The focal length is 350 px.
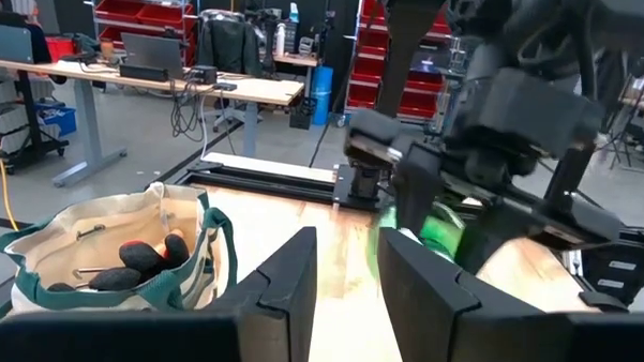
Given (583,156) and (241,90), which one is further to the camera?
(241,90)

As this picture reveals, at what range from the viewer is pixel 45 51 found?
2075 millimetres

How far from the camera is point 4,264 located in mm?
1588

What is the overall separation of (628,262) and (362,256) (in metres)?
0.547

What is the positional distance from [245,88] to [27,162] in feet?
5.683

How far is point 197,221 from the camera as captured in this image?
0.389 m

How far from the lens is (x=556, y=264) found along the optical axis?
0.613 m

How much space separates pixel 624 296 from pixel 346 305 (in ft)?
2.061

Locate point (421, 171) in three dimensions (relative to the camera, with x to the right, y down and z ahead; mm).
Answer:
(63, -6, 221)

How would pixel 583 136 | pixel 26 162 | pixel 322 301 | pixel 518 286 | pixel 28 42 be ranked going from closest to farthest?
1. pixel 583 136
2. pixel 322 301
3. pixel 518 286
4. pixel 28 42
5. pixel 26 162

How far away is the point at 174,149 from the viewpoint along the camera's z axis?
3074 millimetres

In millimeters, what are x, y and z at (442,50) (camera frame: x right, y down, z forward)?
(1328, -1441, 3854)

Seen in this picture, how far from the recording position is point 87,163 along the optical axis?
2.492 m

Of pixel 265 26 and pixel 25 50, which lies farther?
pixel 265 26

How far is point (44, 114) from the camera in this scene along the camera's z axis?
2.685 meters

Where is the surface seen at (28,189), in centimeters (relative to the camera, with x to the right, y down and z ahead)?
(-189.7, 5.2, 219.3)

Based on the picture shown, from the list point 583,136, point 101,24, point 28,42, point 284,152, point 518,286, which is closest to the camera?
point 583,136

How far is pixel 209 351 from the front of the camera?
3.5cm

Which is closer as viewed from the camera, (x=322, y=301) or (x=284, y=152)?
(x=322, y=301)

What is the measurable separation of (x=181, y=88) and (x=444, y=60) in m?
3.000

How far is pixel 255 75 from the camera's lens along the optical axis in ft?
8.475

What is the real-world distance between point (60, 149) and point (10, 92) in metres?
0.528

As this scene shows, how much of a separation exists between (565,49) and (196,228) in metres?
0.362
